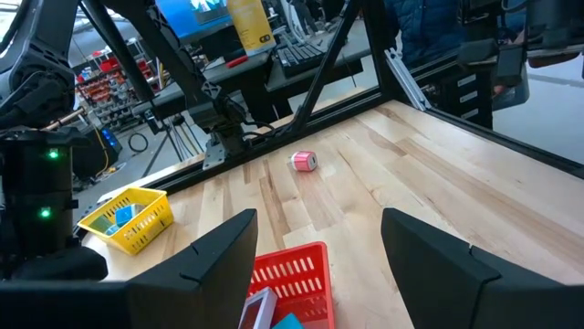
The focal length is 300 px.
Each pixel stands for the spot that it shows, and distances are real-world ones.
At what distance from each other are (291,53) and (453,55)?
1.742 feet

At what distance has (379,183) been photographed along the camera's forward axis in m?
0.418

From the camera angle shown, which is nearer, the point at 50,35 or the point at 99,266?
the point at 99,266

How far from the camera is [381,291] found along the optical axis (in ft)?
0.905

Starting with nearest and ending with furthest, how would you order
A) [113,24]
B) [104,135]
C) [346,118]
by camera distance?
[346,118], [113,24], [104,135]

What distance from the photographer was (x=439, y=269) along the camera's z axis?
7.1 cm

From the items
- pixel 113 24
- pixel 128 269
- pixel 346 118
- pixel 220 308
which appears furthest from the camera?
pixel 113 24

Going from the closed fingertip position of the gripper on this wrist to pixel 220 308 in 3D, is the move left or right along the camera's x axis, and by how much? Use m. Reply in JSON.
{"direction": "left", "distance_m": 0.027}

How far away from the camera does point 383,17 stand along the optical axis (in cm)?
57.3

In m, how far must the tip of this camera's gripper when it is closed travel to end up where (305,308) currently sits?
0.214

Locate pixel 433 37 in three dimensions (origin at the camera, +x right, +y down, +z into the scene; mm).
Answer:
(573, -535, 1206)

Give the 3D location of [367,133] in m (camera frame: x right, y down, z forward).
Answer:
(0.137, -0.063, 0.557)

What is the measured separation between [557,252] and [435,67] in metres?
0.521

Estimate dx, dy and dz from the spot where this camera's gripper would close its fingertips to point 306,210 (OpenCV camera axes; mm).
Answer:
(6, 43, 316)

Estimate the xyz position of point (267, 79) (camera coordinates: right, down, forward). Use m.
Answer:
(-0.087, -0.282, 0.956)

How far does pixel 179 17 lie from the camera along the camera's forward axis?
102.1 centimetres

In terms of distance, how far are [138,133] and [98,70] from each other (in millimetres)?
1176

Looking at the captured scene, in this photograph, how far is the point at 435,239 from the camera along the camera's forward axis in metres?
0.078

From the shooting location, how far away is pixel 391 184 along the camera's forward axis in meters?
0.408

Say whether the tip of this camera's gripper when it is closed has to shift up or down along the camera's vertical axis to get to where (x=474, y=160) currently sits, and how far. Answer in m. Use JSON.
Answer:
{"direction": "up", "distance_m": 0.028}

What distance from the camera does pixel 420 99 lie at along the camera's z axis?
0.564 meters

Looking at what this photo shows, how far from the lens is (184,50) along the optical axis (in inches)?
20.90

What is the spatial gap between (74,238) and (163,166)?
3.440m

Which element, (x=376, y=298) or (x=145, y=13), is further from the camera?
(x=145, y=13)

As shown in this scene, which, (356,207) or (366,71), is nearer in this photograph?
(356,207)

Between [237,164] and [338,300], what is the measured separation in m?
0.416

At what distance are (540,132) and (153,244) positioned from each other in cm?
191.9
